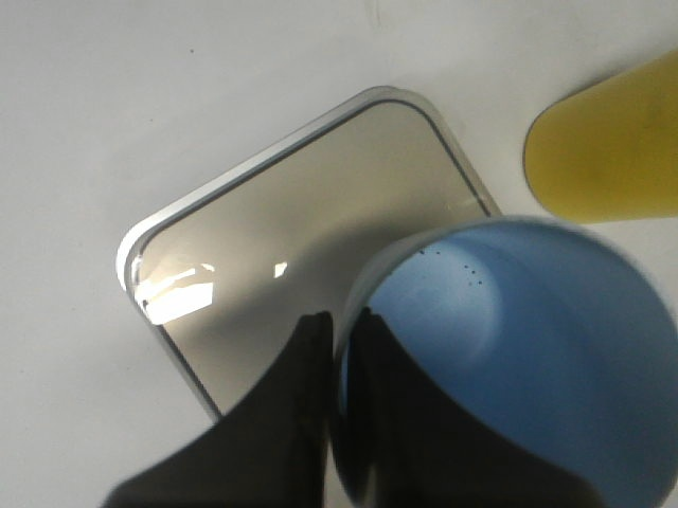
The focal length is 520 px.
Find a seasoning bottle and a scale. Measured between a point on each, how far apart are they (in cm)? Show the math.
Seasoning bottle: at (614, 148), depth ~ 19.5 cm
Scale: at (308, 222), depth ~ 20.1 cm
Gap across the image ~ 11.8 cm
Depth gap = 20.1 - 19.5 = 0.6 cm
Total distance = sqrt(gap across the image**2 + depth gap**2) = sqrt(11.8**2 + 0.6**2) = 11.8 cm
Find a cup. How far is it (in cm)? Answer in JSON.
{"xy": [530, 350], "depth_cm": 17.1}
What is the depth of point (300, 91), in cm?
24.0
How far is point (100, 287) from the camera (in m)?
0.22
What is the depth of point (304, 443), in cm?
7.1
